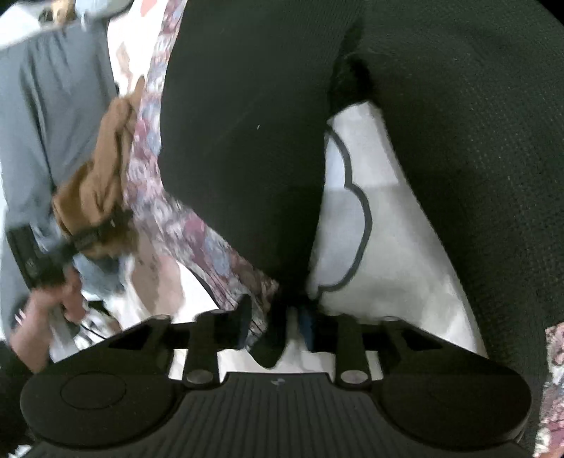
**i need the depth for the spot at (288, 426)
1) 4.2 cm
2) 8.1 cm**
1) 4.2 cm

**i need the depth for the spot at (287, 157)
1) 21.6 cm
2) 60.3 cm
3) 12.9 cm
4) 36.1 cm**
3) 12.9 cm

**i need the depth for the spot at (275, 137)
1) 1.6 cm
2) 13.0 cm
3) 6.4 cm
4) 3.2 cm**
2) 13.0 cm

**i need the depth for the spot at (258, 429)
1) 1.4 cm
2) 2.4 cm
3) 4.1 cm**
3) 4.1 cm

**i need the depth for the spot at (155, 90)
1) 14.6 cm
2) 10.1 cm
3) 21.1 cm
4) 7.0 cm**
3) 21.1 cm

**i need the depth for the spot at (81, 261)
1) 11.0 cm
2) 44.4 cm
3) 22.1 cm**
2) 44.4 cm

